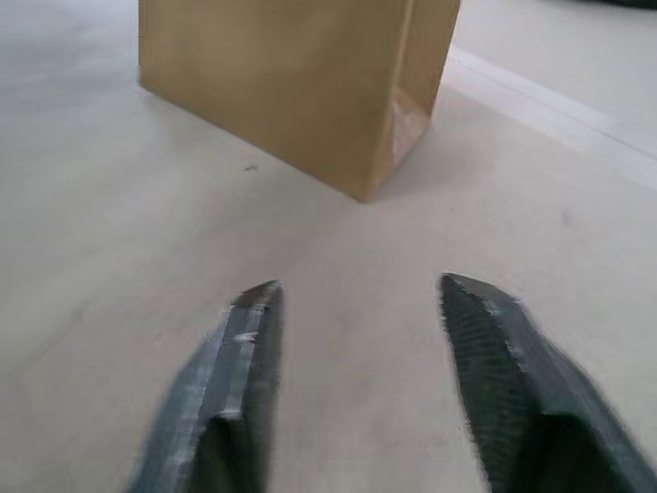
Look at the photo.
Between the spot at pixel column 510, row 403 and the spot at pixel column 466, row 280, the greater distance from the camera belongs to the spot at pixel column 466, row 280.
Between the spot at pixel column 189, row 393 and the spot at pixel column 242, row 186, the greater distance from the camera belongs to the spot at pixel column 242, row 186.
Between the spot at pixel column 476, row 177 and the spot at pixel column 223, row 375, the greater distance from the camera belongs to the spot at pixel column 476, row 177.
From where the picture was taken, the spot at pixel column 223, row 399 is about 61 mm away.
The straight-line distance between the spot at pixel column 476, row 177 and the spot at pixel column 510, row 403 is 193 mm.
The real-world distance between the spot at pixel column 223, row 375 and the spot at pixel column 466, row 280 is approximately 60 mm.
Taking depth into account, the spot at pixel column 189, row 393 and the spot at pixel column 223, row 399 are 6 mm apart.
